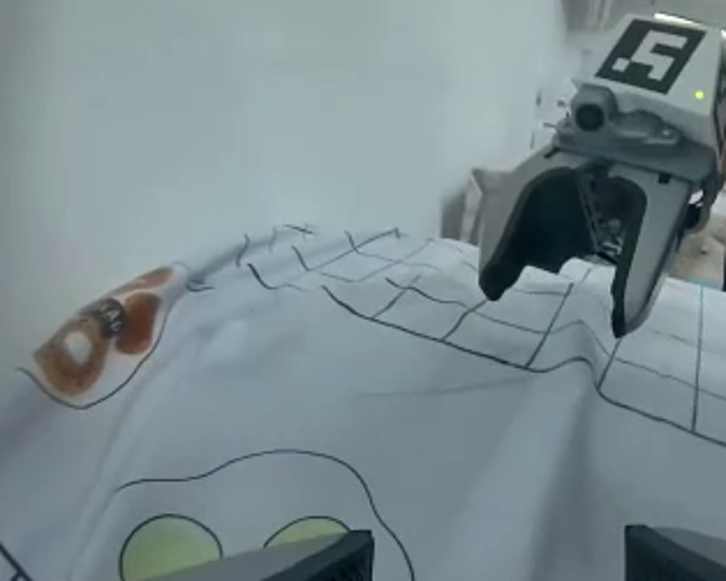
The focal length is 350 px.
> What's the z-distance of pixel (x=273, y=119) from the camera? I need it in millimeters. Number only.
471
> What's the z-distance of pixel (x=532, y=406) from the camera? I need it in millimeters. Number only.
185
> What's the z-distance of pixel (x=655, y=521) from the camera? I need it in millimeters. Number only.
99
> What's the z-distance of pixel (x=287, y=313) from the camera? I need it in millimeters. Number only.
324
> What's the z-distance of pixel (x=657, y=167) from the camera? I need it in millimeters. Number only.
141
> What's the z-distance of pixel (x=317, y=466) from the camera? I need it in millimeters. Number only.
174
